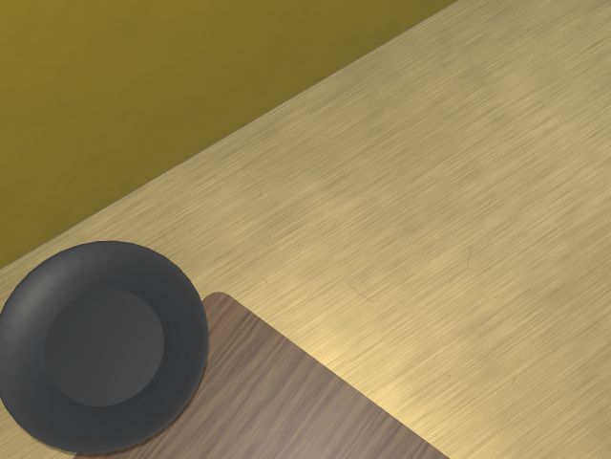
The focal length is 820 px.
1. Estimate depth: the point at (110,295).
Maybe 0.630 m.
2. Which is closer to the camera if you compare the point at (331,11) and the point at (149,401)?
Looks like the point at (149,401).
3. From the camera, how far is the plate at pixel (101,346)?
Close to 0.616 m.
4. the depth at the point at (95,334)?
Somewhere near 0.619 m.
